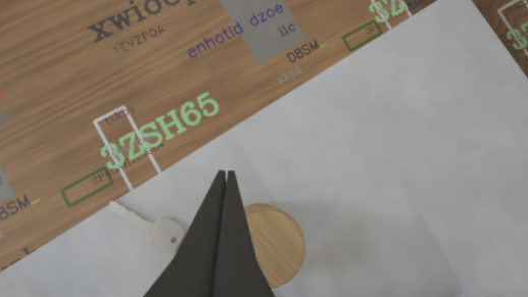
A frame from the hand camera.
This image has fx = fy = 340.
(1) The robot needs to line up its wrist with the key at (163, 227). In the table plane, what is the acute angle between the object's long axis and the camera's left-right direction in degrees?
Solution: 30
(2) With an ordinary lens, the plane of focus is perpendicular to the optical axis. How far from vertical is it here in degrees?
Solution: 81
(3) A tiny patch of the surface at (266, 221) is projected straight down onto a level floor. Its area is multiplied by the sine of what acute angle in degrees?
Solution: 90
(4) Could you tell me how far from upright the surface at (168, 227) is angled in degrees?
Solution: 90
